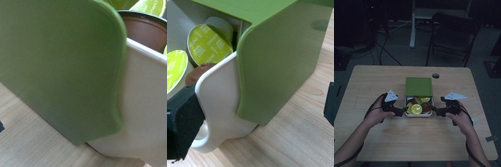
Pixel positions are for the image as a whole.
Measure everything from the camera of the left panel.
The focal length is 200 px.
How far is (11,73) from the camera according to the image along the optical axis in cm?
16.9

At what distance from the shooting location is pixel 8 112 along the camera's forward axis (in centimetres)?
18.5

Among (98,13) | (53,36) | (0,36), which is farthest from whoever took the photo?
(0,36)

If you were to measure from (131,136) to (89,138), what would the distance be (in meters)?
0.045

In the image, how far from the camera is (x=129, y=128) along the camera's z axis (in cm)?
10.0

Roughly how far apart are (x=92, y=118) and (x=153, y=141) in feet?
0.126

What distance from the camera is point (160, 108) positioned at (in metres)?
0.080

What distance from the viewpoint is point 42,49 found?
114 mm

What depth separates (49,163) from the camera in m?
0.158

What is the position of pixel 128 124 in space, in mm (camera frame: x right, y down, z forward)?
(22, 20, 98)

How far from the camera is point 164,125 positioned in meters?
0.085

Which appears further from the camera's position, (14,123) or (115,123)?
(14,123)

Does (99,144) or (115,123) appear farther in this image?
(99,144)

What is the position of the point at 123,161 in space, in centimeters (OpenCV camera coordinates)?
(3.2, 6.4, 16.6)

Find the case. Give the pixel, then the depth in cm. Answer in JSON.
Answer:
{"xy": [45, 55], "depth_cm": 11.6}

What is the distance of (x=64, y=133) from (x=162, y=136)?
9.7cm

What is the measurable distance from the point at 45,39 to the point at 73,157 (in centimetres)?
10.3

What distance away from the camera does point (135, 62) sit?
73 millimetres

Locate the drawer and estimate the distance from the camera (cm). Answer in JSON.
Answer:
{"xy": [155, 101], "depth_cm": 7.9}
